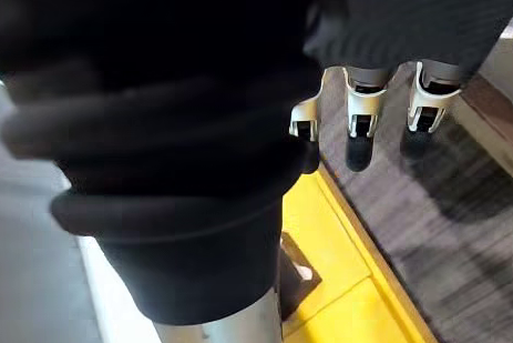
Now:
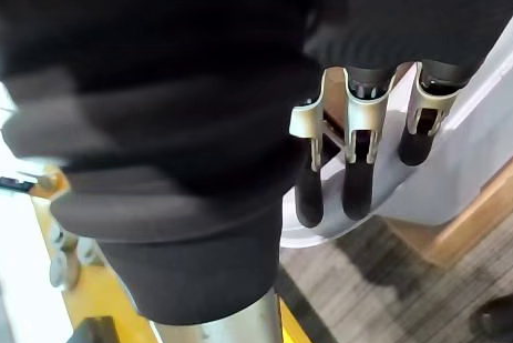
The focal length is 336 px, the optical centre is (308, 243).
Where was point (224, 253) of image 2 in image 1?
on the gripper
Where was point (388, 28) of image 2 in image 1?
on the gripper
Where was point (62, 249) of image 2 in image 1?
hidden
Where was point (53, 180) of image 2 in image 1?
hidden
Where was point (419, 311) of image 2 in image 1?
[502, 252]
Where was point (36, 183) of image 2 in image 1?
hidden
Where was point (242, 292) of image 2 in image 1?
on the gripper
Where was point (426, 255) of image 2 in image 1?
out of view
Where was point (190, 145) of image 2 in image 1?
on the gripper
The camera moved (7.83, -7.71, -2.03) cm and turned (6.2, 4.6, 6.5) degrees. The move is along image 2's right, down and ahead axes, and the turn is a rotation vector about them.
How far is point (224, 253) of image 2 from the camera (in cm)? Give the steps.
Match in image 1: it moves with the camera, so can't triangulate
Depth ≈ 5.7 cm
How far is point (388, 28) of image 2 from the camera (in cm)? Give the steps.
Match in image 1: it moves with the camera, so can't triangulate
Depth ≈ 5.8 cm
